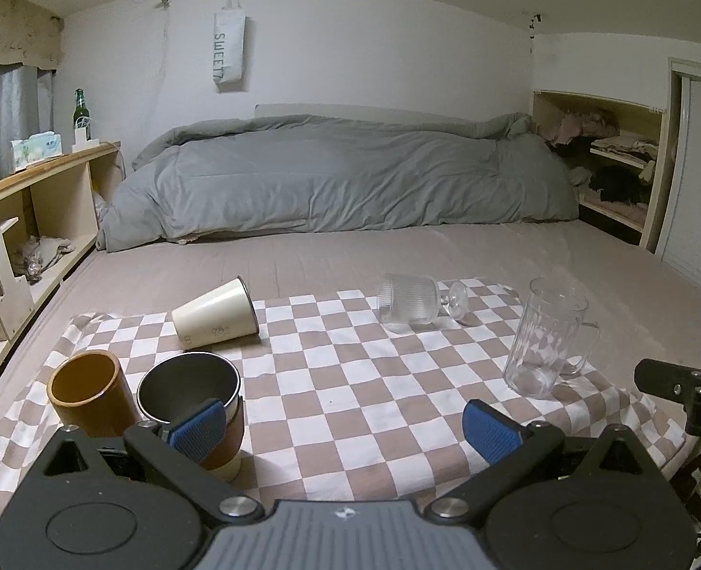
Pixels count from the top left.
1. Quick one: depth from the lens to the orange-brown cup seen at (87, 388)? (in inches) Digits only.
9.7
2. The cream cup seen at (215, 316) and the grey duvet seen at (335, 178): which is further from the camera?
grey duvet
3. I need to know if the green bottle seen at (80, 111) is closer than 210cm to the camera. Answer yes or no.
Yes.
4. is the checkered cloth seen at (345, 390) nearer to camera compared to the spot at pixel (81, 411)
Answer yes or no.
No.
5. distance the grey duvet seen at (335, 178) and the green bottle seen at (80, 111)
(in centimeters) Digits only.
108.2
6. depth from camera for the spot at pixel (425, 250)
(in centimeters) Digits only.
104.1
